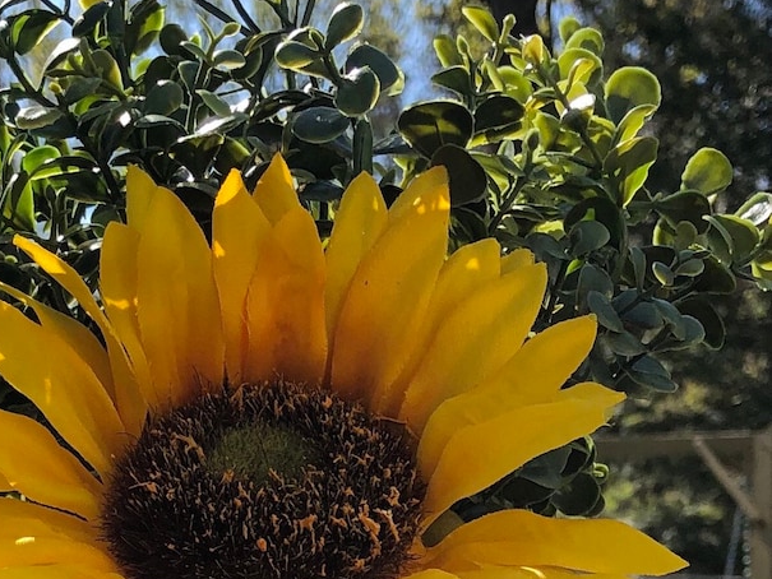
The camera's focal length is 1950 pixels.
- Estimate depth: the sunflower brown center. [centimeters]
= 43.0
